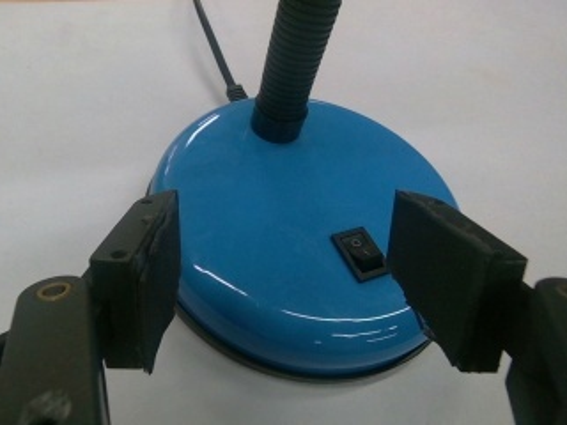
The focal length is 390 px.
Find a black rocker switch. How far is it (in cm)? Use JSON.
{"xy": [362, 254], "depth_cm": 13.9}
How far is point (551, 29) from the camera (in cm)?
38.3
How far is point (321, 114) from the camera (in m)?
0.193
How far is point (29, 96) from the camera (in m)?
0.208
